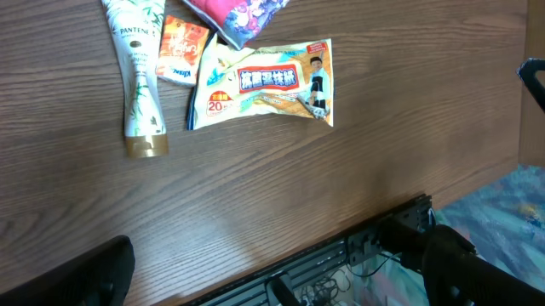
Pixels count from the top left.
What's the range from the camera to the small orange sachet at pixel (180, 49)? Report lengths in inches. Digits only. 13.6
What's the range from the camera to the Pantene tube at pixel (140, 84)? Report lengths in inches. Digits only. 12.1
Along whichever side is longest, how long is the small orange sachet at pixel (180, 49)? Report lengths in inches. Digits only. 3.0
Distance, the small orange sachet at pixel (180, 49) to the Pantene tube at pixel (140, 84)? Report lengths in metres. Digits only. 0.072
